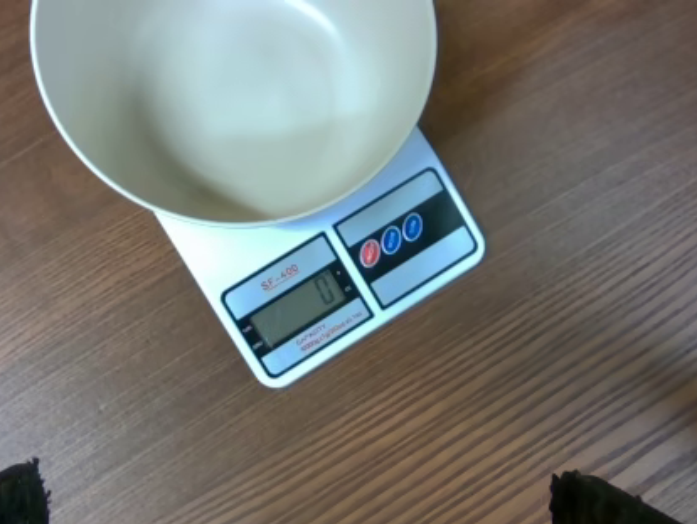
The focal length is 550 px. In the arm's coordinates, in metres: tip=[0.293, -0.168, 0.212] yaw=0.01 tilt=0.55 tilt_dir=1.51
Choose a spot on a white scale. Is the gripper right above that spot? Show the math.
White scale: pixel (354, 272)
Where the gripper would land: (293, 397)
Offset right in the picture ≈ 0.033 m
Offset up in the picture ≈ 0.072 m
Picture right, in the arm's axes = (cos(yaw), sin(yaw)) = (cos(0.01), sin(0.01)) = (1.000, 0.010)
Picture up, in the arm's axes = (-sin(yaw), cos(yaw)) = (-0.010, 1.000)
Move = offset right × picture right + offset up × picture up = 0.033 × (1.000, 0.010) + 0.072 × (-0.010, 1.000) = (0.032, 0.072) m
Goal = tip + move = (0.293, -0.168) + (0.032, 0.072) = (0.325, -0.096) m
Distance to move = √(0.032² + 0.072²) = 0.079 m
Lined up (within 0.02 m)? 0.079 ≥ 0.02, so no
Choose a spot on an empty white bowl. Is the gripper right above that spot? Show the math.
Empty white bowl: pixel (231, 101)
Where the gripper would land: (293, 397)
Offset right in the picture ≈ -0.036 m
Offset up in the picture ≈ 0.161 m
Picture right, in the arm's axes = (cos(yaw), sin(yaw)) = (cos(0.01), sin(0.01)) = (1.000, 0.010)
Picture up, in the arm's axes = (-sin(yaw), cos(yaw)) = (-0.010, 1.000)
Move = offset right × picture right + offset up × picture up = -0.036 × (1.000, 0.010) + 0.161 × (-0.010, 1.000) = (-0.038, 0.161) m
Goal = tip + move = (0.293, -0.168) + (-0.038, 0.161) = (0.255, -0.007) m
Distance to move = √((-0.038)² + 0.161²) = 0.165 m
Lined up (within 0.02 m)? 0.165 ≥ 0.02, so no
